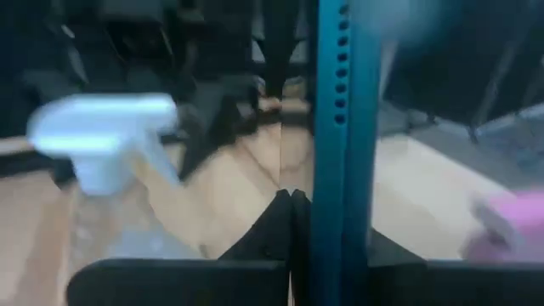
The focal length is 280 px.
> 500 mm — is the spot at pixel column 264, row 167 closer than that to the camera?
no
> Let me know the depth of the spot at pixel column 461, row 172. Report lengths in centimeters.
Its depth is about 67.1 cm.
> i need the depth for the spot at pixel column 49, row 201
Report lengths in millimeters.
It's 503 mm away.
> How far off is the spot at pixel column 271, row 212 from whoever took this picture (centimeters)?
The camera is 8.3 cm from the spot at pixel column 271, row 212.
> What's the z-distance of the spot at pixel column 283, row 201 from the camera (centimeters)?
It's roughly 9.2 cm from the lens.
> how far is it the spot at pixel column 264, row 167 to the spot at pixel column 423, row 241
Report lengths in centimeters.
Around 34.8 cm, point to point.
